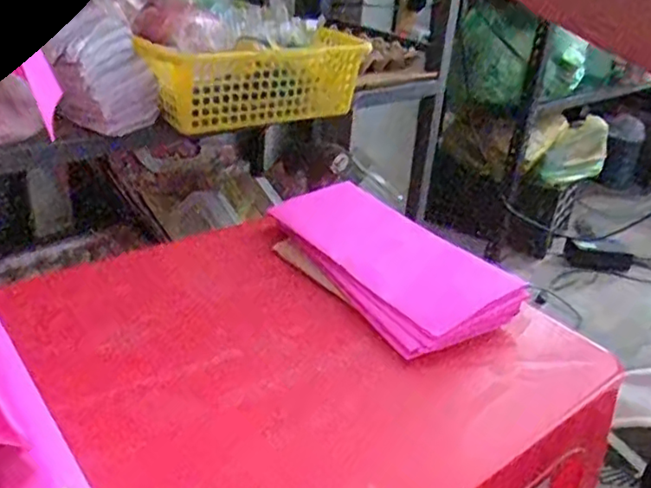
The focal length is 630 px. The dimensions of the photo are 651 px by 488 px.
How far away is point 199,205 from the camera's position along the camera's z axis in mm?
1254

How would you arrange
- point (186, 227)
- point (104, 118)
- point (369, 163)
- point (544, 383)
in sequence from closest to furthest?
point (544, 383) < point (104, 118) < point (186, 227) < point (369, 163)

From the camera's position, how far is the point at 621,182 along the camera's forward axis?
2.135 metres

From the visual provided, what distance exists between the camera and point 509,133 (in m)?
1.571

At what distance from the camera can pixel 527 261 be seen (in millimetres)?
1836

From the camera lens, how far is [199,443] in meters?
0.664

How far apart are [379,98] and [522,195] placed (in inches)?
21.46

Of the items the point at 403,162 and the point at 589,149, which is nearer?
the point at 403,162

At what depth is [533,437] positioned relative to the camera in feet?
2.012

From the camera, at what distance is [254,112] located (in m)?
0.889

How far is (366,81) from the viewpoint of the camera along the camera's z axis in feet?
4.470

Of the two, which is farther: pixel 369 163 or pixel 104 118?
pixel 369 163

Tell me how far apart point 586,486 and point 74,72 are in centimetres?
90.1

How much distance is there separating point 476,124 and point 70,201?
0.995 metres

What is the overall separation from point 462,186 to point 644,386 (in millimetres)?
1062

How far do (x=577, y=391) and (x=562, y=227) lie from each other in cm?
126.9

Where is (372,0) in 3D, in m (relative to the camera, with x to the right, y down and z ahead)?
(0.106, -0.545, 1.407)

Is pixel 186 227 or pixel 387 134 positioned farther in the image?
pixel 387 134

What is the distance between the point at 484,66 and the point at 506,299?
101.8 centimetres

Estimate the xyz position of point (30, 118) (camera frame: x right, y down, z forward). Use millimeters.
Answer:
(-568, -241, 1211)

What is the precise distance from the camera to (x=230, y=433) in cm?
67.1

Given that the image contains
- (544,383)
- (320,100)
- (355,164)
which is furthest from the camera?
(355,164)

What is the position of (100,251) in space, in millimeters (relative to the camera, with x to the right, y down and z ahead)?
(-464, 15, 1298)
